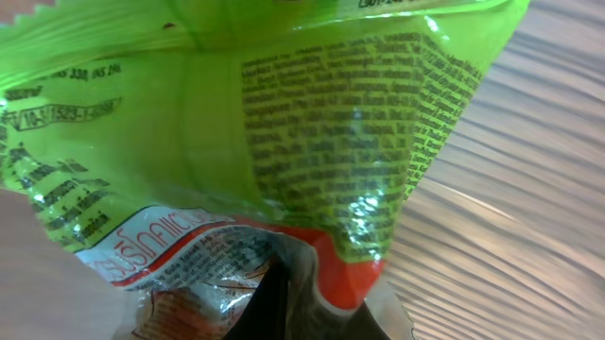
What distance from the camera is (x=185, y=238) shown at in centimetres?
9.6

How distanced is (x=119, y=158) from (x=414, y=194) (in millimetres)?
100

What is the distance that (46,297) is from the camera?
13.1 cm

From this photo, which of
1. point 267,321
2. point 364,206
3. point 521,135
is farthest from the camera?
point 521,135

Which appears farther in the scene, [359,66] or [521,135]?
[521,135]

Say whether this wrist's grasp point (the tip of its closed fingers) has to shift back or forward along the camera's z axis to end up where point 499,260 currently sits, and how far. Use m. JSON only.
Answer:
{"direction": "forward", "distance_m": 0.029}

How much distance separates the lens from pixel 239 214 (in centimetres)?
9.1

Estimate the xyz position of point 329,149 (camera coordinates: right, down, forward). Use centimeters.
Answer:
(0.7, -0.6, 8.1)

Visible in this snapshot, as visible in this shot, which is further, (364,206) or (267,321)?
(364,206)

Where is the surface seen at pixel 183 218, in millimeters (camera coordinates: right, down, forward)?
(-37, 15, 94)

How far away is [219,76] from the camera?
94 mm

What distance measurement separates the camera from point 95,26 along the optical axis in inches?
3.97

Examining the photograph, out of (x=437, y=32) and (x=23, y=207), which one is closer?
(x=437, y=32)

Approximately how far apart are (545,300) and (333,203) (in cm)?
12.0

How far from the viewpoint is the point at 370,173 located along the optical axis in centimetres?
8.2

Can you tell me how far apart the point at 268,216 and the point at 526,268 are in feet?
0.367

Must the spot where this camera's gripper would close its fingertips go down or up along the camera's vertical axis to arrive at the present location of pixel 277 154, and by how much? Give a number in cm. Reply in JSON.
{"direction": "up", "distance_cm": 3.8}

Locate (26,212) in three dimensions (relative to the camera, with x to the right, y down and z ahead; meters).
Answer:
(-0.106, 0.016, 0.117)

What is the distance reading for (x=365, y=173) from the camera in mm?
82

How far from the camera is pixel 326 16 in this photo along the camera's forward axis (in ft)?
0.301

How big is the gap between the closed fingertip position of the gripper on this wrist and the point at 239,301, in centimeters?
2.7

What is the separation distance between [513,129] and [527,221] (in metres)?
0.039

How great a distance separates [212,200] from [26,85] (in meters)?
0.073

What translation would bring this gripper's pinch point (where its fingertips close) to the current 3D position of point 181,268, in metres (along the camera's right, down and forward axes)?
(-0.039, -0.002, 0.005)

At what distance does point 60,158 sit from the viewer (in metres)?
0.092

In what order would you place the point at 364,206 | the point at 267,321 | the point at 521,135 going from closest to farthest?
1. the point at 267,321
2. the point at 364,206
3. the point at 521,135

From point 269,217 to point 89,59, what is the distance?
0.271 feet
